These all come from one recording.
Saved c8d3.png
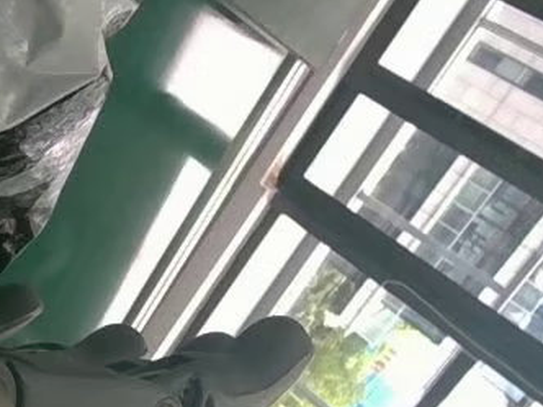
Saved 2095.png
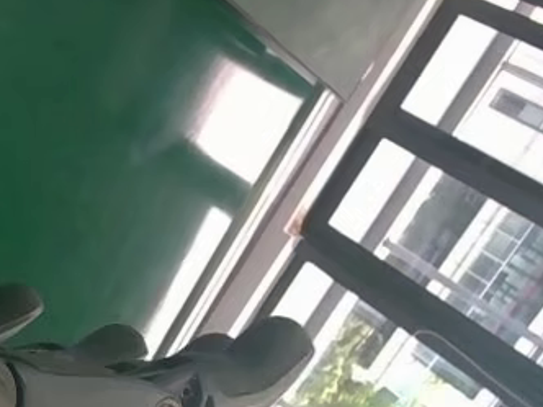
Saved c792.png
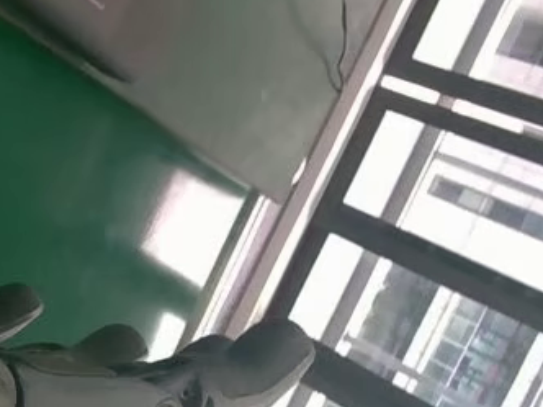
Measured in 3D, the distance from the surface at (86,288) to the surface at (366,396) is 221 cm.
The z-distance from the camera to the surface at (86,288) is 46 cm.
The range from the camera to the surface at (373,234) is 266 cm.
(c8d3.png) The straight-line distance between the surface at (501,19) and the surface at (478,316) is 101 cm.
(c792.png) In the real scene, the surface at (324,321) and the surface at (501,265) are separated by 61 cm, point to point.
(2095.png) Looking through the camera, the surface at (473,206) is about 257 cm away.
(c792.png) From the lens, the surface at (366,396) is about 254 cm away.
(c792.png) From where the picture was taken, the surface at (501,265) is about 256 cm away.
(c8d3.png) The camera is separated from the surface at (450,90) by 262 cm.
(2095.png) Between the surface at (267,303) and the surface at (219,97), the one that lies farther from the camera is the surface at (267,303).
